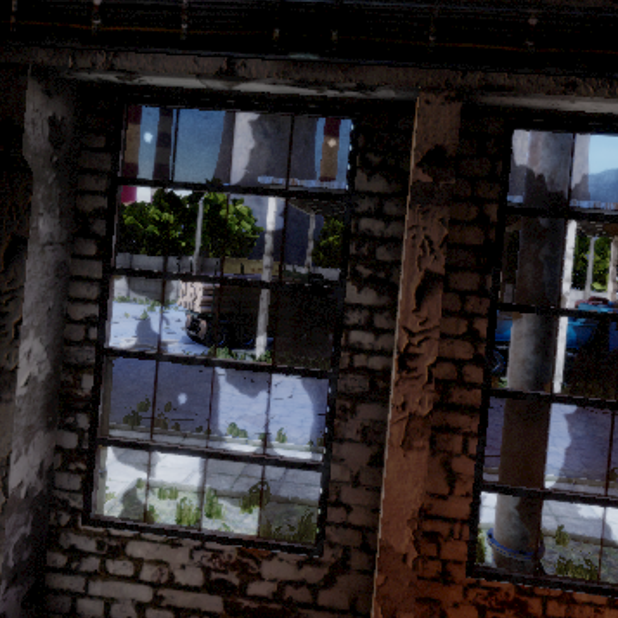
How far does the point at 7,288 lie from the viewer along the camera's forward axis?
599cm

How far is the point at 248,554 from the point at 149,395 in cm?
1317

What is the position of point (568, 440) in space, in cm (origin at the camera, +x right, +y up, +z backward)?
(820, -408, -1750)

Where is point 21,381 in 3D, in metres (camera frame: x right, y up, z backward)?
(-3.04, -0.74, -6.15)

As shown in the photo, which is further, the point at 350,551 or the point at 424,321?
the point at 350,551

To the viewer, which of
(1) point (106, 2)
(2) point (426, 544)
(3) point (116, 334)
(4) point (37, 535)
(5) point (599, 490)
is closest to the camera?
(1) point (106, 2)

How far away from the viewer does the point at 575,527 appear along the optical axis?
11.8 m

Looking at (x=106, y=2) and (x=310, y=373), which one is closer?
(x=106, y=2)

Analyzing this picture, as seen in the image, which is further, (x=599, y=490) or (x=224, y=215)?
(x=224, y=215)

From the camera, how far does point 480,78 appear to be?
4.92m

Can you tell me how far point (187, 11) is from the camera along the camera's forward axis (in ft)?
17.2

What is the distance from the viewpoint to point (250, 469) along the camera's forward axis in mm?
13457

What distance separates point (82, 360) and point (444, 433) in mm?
4307

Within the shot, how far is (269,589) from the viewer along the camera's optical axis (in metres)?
6.75

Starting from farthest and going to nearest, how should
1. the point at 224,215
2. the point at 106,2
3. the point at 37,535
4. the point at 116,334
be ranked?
the point at 224,215 > the point at 116,334 > the point at 37,535 > the point at 106,2

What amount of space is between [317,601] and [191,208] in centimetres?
4651

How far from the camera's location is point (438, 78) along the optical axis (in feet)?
16.3

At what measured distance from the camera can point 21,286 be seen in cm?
597

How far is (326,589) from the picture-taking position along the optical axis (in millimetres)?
6654

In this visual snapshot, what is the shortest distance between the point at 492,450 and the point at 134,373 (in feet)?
44.1

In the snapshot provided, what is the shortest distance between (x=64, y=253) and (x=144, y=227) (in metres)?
44.0

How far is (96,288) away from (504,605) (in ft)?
19.3

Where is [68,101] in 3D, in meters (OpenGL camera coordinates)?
(-2.72, 2.37, -6.23)
